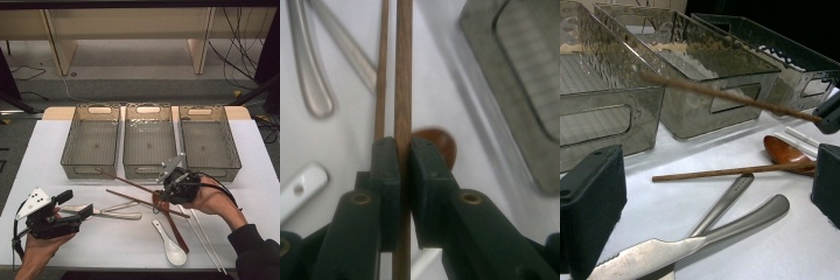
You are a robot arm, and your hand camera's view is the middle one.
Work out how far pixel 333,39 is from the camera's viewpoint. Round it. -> 18 centimeters
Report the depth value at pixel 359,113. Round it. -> 17 centimeters
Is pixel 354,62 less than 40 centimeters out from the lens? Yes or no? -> yes
